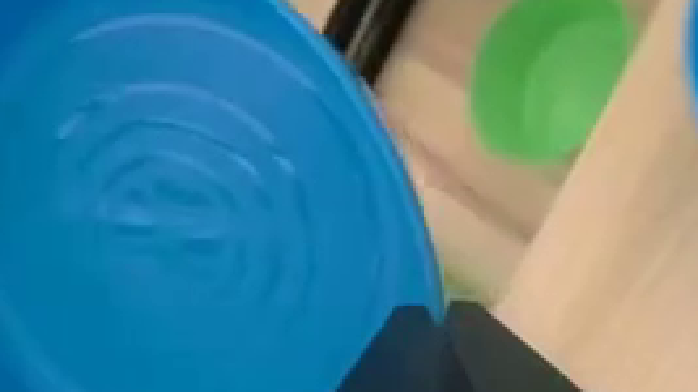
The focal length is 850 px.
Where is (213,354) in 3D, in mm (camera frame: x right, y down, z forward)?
(-24, 28, 150)

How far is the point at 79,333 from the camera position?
0.520ft

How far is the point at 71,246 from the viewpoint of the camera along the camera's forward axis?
6.09 inches

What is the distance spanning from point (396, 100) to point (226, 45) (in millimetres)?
534

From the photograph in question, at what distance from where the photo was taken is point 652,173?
326 millimetres

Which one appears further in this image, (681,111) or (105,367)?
(681,111)

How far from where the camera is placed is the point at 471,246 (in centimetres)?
57.3

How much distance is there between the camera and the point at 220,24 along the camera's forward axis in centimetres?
13.4

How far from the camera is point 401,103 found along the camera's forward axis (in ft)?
2.16

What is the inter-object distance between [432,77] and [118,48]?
0.51m

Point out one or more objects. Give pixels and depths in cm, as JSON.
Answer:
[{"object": "shelf", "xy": [652, 348], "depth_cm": 31.3}]

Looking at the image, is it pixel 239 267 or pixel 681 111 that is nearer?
pixel 239 267

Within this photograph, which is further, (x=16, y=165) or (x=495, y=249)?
(x=495, y=249)

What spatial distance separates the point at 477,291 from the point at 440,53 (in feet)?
0.61

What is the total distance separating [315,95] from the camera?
0.13 metres

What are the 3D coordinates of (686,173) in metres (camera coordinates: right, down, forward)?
(0.126, -0.008, 0.315)

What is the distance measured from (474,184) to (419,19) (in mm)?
155

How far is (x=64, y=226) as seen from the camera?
0.15 m
